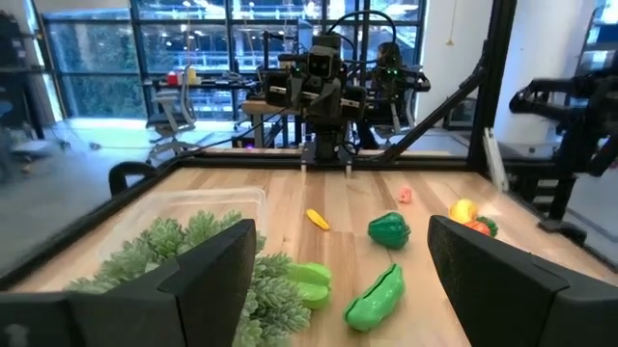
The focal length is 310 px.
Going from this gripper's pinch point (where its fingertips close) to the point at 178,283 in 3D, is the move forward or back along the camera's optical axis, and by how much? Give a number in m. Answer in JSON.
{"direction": "back", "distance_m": 0.047}

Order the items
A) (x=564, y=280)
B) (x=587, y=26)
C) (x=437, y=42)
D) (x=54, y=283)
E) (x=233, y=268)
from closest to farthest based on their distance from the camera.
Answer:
(x=564, y=280) → (x=233, y=268) → (x=54, y=283) → (x=587, y=26) → (x=437, y=42)

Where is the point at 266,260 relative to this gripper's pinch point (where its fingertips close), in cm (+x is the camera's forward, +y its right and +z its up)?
(12.4, -4.4, -4.4)

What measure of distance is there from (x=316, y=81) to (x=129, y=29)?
467.6cm

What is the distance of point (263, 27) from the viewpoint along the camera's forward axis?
14.034 ft

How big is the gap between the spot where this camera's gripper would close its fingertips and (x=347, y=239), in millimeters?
365

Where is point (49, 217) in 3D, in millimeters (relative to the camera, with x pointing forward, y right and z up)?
(2306, -1958, -304)

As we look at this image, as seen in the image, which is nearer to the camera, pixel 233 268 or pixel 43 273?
pixel 233 268

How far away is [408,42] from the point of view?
12.805 ft

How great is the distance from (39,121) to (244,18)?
2864 millimetres

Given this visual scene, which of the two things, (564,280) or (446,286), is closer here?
(564,280)

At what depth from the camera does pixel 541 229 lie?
1.613 ft

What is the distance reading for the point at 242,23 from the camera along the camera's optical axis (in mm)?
4251

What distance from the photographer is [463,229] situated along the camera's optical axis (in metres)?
0.09

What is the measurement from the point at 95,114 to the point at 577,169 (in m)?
5.32

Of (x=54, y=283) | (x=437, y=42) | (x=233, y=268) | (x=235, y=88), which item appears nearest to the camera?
(x=233, y=268)

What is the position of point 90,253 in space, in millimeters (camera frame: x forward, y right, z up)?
(424, -304, -105)

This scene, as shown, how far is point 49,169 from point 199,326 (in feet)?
14.06

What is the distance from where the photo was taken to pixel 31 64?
3.68m

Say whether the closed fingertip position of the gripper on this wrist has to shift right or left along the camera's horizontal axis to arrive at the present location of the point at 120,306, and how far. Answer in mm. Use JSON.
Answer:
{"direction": "left", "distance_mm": 38}

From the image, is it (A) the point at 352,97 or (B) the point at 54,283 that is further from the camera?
(A) the point at 352,97

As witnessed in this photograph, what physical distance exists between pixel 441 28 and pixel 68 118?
16.747ft

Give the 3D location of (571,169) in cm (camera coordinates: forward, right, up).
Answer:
(73.7, 61.7, 1.8)

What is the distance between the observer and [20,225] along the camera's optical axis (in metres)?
2.19

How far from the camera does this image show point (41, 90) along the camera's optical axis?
383.3 cm

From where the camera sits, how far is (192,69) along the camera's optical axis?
13.036ft

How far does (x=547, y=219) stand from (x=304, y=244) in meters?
0.41
